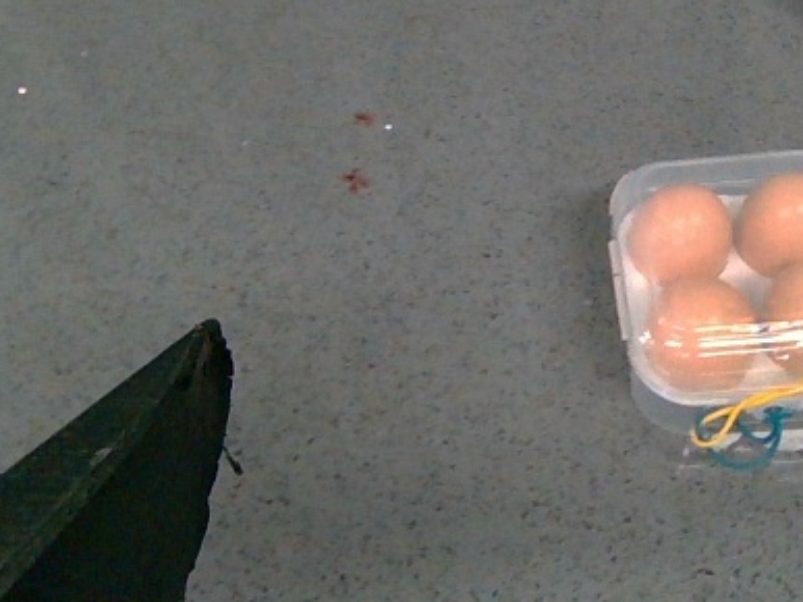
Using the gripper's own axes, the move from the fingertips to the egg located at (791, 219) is 11.2 cm to the right, 10.9 cm down and 19.9 cm forward.
